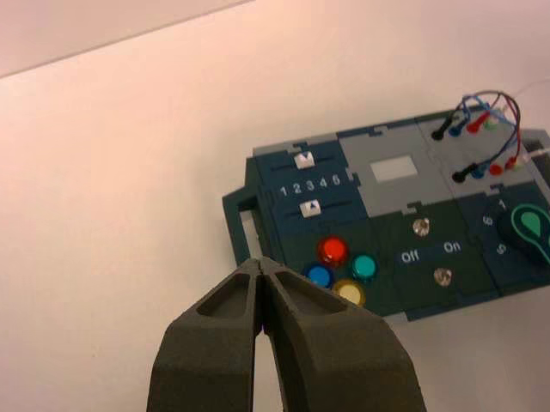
width of the red button near (333,252) in scene = 0.030 m.
the blue button near (320,274) / the teal button near (363,265) distance = 0.043 m.
